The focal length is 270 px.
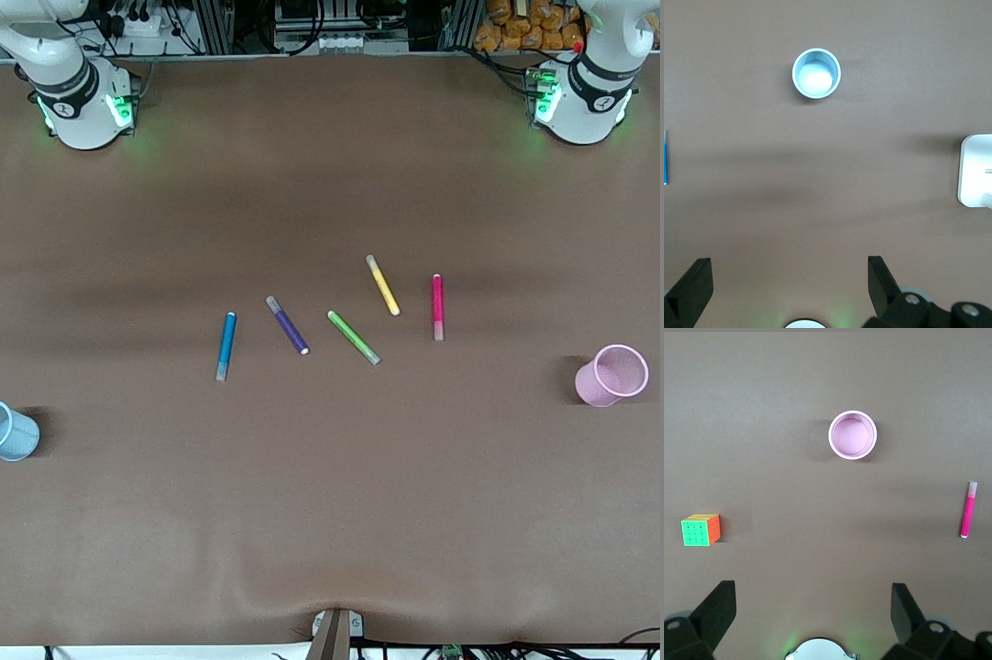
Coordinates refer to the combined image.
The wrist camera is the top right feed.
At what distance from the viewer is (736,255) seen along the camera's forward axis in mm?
658

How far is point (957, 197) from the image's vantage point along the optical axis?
0.648 meters

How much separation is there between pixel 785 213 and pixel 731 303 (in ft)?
0.987

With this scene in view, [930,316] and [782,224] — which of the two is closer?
[930,316]

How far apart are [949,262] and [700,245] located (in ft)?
2.067

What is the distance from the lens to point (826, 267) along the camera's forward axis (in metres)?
0.673

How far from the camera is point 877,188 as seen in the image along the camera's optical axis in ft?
2.090

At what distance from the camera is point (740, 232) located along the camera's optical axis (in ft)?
2.121

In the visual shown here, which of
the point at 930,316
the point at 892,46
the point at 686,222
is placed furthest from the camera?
the point at 686,222

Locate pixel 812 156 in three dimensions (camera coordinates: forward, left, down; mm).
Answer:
(616, 38, -18)

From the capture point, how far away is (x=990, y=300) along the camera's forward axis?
0.704 meters

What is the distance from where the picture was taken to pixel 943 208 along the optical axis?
652mm

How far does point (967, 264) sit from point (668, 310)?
0.742 meters

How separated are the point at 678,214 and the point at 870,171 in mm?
484

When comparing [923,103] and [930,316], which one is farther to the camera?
[923,103]

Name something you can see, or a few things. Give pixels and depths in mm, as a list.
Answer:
- blue cup (816, 74): 573 mm

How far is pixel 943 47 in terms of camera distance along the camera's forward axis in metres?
0.582

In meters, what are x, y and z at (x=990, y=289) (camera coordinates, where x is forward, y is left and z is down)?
(0.698, -0.411, 0.319)
